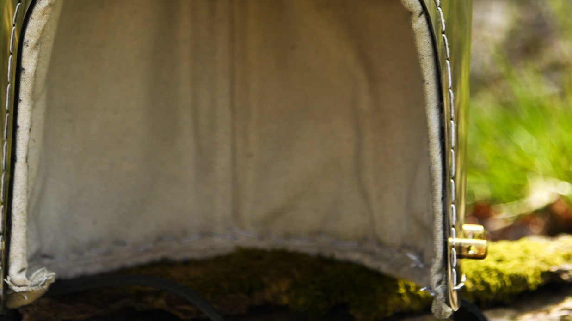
What's the z-distance of the beige canvas lining from the camera?
Approximately 693 mm

The surface at [316, 196] from the surface at [355, 62], distance?
Approximately 76 mm

Along the viewing direction, how far away is the surface at [30, 57]?
Approximately 541 mm

